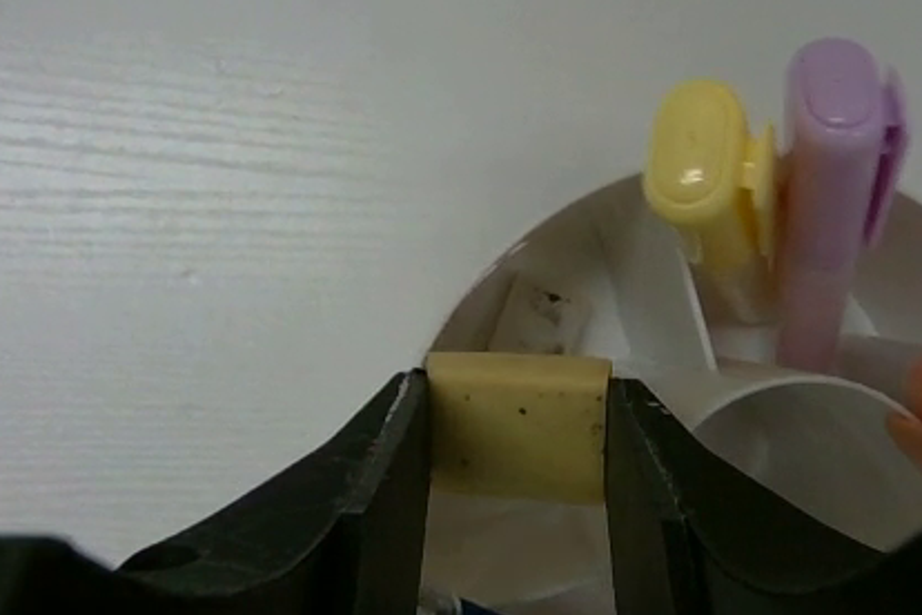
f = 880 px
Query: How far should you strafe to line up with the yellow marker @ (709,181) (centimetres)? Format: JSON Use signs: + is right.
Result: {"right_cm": 3}
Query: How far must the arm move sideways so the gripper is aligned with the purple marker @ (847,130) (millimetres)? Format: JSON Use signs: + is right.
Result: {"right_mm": 52}
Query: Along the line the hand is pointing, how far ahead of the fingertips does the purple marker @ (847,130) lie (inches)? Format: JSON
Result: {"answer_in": 1}
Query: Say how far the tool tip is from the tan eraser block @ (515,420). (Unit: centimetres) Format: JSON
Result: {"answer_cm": 1}
